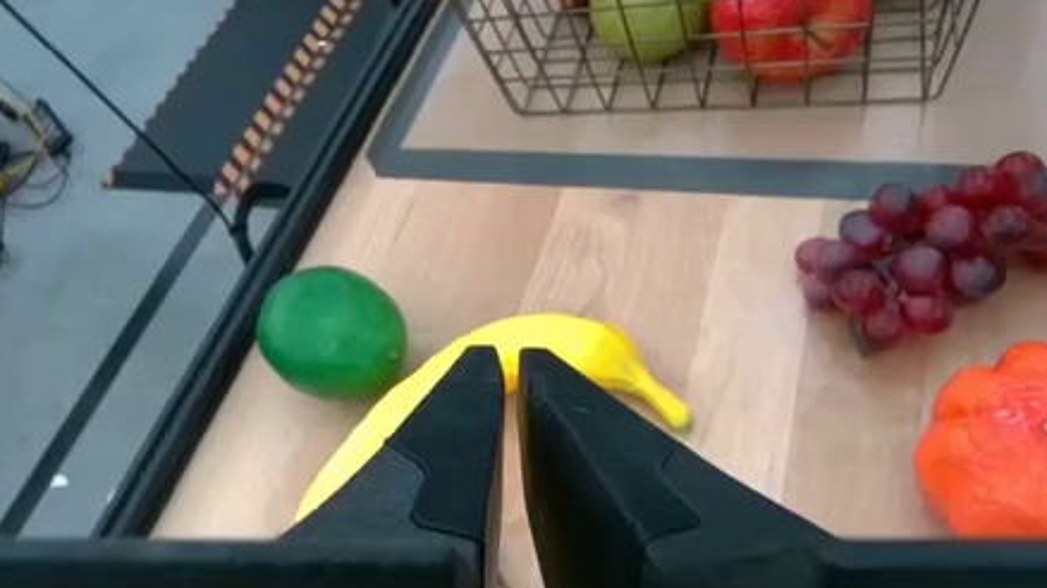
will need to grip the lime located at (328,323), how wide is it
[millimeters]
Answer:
About 73 millimeters across.
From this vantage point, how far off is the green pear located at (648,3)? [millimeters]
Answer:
I'd say 443 millimeters.
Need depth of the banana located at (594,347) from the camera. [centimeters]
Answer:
35.5 centimeters, roughly.
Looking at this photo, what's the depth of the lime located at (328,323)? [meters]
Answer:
Roughly 0.378 meters.
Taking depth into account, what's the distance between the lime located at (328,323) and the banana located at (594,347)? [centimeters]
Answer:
Somewhere around 12.7 centimeters.
